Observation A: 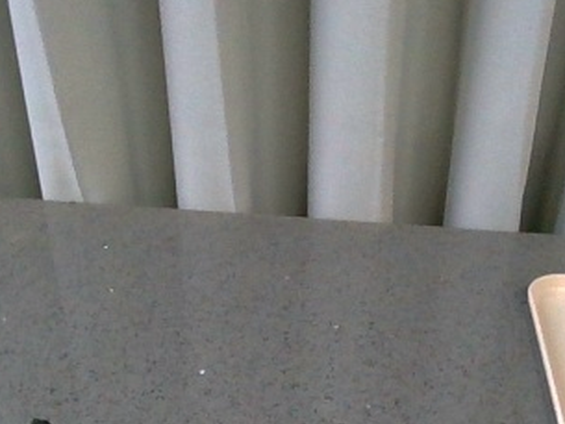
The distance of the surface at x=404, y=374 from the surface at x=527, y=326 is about 0.116 metres.
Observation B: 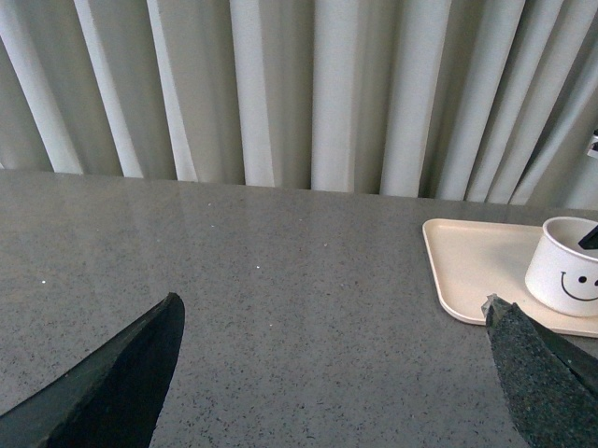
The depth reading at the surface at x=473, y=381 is 0.356 metres.
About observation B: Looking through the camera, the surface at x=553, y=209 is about 0.657 metres away.
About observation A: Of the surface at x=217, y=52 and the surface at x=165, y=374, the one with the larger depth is the surface at x=217, y=52.
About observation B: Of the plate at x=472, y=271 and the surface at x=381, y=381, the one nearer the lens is the surface at x=381, y=381.
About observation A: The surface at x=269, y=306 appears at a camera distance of 0.571 metres.
